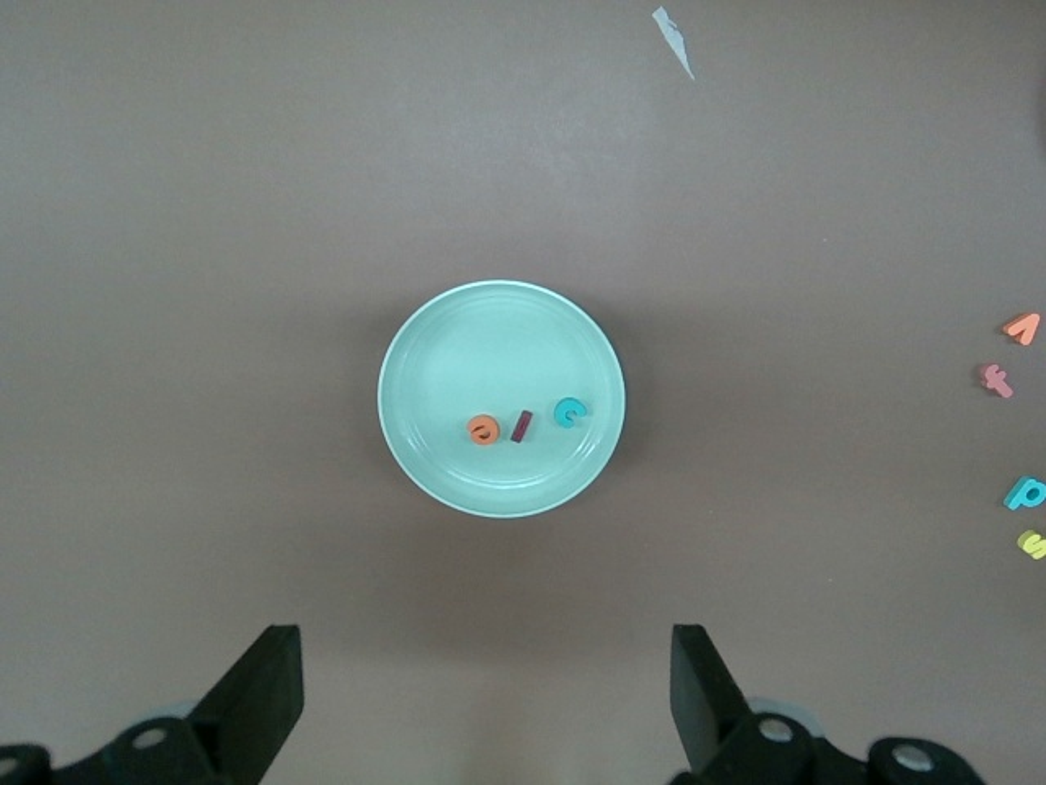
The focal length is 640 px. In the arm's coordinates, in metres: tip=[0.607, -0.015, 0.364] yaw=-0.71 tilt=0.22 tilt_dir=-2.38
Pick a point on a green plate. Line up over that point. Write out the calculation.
Green plate: at (499, 350)
Spot straight below the gripper: (523, 336)
Gap right in the picture: about -0.021 m
Gap up in the picture: about -0.011 m
Picture right, in the arm's axes = (cos(yaw), sin(yaw)) = (cos(-0.71), sin(-0.71)) = (0.758, -0.652)
Picture up, in the arm's axes = (-sin(yaw), cos(yaw)) = (0.652, 0.758)
Move = gap right * picture right + gap up * picture up = -0.021 * (0.758, -0.652) + (-0.011) * (0.652, 0.758) = (-0.023, 0.005) m
Goal = tip + move = (0.607, -0.015) + (-0.023, 0.005) = (0.584, -0.010) m
Distance to move = sqrt((-0.023)^2 + 0.005^2) = 0.024 m
Already lined up (within 0.02 m)? 0.024 >= 0.02, so no
